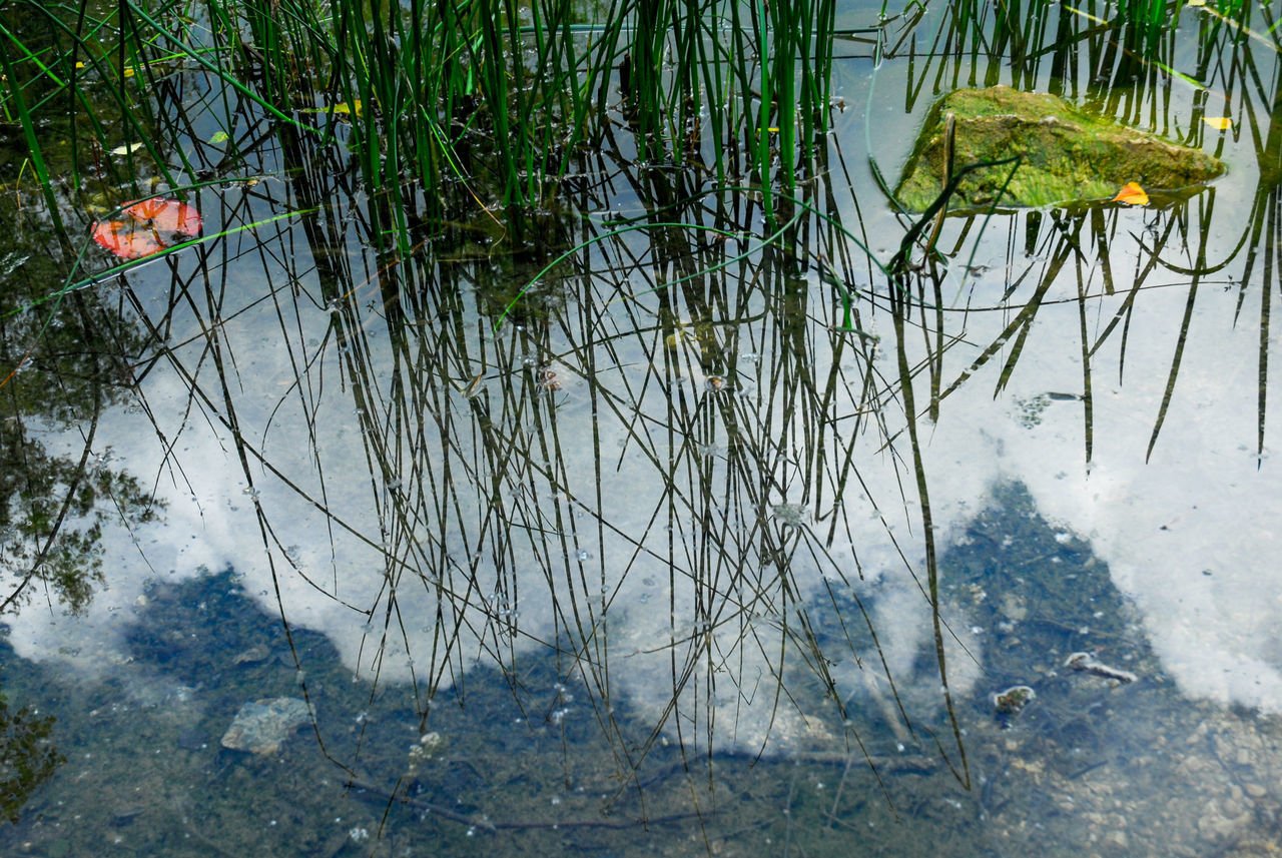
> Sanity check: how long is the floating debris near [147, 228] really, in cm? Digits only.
14.6
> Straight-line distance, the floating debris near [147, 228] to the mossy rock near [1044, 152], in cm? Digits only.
121.9
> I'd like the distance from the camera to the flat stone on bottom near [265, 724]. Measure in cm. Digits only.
122.6
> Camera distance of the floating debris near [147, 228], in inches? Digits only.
72.3
